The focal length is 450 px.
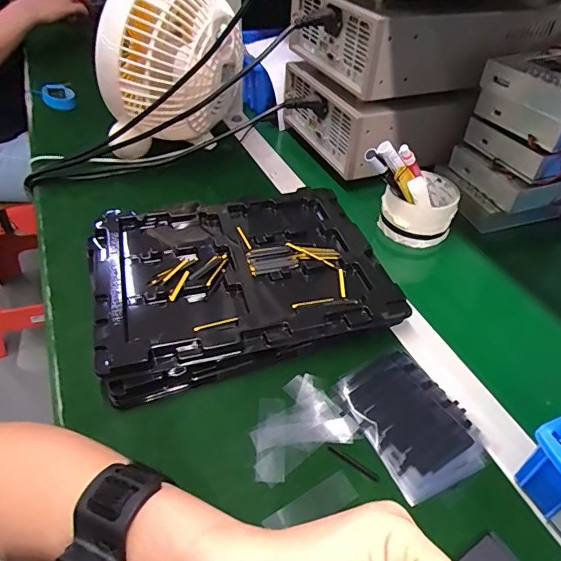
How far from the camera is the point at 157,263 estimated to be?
1.469ft

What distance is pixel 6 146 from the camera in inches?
33.73

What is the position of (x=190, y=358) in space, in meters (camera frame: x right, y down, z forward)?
(-0.073, 0.063, 0.359)

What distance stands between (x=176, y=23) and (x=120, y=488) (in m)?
0.584

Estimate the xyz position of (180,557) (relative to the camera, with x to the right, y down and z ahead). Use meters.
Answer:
(-0.045, 0.124, 0.201)

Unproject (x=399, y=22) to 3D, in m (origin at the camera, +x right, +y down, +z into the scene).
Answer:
(0.127, -0.277, 0.479)

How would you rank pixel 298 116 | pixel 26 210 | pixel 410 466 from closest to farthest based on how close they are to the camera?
pixel 410 466
pixel 298 116
pixel 26 210

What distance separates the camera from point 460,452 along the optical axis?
33.6 centimetres

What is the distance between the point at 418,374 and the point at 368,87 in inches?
13.01

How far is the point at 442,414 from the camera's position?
35.7 centimetres

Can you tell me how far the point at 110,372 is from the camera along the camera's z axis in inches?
13.54

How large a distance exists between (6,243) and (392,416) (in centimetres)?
128.2

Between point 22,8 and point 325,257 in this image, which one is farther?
point 22,8

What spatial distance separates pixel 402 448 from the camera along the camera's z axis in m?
0.335

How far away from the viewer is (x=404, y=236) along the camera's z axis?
1.723 ft

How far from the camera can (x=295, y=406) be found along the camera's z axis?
36.2 cm

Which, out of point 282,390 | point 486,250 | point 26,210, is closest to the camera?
point 282,390

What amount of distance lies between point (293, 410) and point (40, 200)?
0.416 meters

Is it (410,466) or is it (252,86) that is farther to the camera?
(252,86)

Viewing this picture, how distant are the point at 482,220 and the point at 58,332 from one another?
0.493 meters

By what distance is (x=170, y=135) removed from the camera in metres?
0.583

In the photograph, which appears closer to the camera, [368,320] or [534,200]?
[368,320]

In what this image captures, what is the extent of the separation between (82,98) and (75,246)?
0.328m
